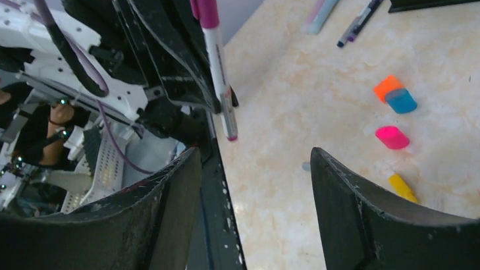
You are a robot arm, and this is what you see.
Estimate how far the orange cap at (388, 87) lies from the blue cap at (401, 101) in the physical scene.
3.5cm
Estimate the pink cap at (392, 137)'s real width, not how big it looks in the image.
3.4cm
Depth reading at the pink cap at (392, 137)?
30.2cm
